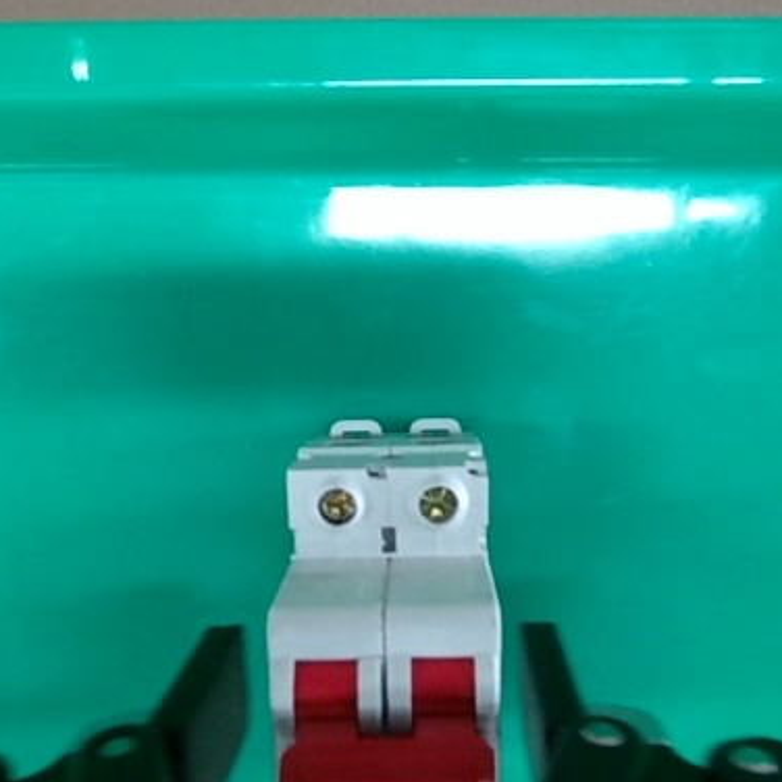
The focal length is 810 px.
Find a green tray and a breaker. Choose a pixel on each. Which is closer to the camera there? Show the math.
Green tray: pixel (745, 283), depth ≈ 17.7 cm
Breaker: pixel (383, 620), depth ≈ 12.9 cm
Depths: 12.9 < 17.7
Closer: breaker
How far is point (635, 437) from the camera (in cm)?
18.1
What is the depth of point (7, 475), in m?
0.18
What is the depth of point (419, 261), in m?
0.18
